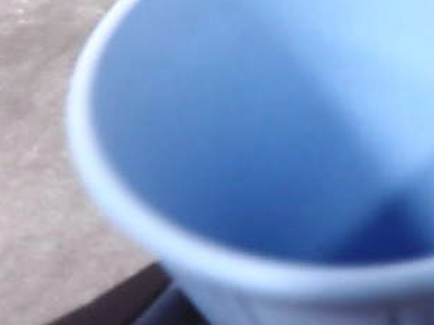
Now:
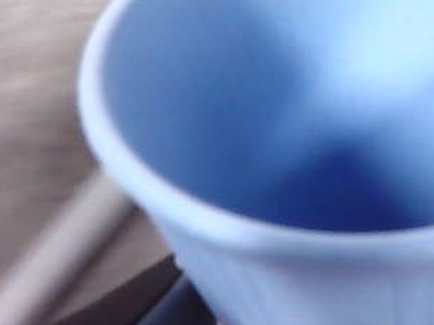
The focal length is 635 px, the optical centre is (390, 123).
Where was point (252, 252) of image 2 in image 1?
moved
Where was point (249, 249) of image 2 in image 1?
moved
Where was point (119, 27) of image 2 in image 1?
moved
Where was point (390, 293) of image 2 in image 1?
moved
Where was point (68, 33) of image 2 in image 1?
out of view
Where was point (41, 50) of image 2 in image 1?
out of view
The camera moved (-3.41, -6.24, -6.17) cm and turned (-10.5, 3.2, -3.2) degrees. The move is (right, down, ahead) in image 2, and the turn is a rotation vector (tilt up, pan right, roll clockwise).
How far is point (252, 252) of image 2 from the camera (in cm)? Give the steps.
Same point in image 1: it moved, so can't triangulate
Depth ~ 6.1 cm
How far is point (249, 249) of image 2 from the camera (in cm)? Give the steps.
Same point in image 1: it moved, so can't triangulate
Depth ~ 6.1 cm
